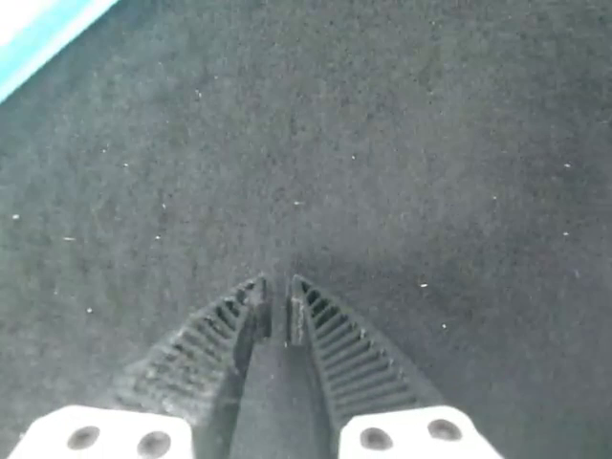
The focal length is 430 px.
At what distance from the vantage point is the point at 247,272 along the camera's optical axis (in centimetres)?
13.4

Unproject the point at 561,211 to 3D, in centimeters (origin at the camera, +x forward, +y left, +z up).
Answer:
(13.3, -8.0, 0.5)

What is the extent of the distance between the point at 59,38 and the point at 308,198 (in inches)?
3.85

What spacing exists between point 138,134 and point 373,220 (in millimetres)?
79

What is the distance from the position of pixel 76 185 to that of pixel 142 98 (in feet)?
0.113

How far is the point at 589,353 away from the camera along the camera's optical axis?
0.130 metres

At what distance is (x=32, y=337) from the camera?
0.134m

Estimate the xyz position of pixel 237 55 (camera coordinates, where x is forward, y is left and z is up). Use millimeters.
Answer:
(138, 20, 54)

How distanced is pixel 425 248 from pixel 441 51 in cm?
6.2

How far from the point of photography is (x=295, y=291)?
0.120 meters

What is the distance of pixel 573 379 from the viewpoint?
0.424 ft

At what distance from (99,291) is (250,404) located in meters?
0.058

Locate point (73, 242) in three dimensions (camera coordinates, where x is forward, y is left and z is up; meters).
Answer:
(0.136, 0.071, -0.005)

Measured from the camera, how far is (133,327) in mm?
134

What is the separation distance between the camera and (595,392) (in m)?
0.129

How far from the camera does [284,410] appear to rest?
0.131 m

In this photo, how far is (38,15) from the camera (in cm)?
14.3

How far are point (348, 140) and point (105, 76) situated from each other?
80mm
